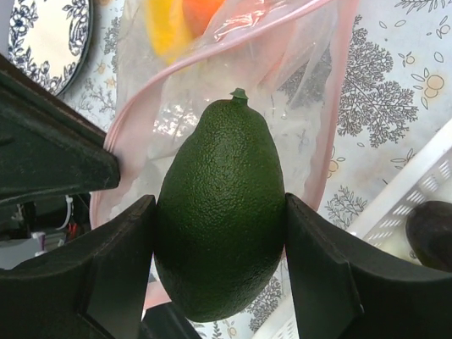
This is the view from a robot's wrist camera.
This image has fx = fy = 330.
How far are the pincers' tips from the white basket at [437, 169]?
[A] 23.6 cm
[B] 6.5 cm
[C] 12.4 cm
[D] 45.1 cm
C
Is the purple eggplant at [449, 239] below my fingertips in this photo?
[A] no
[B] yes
B
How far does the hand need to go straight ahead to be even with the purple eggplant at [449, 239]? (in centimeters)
1.0 cm
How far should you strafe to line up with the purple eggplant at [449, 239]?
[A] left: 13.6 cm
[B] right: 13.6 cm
B
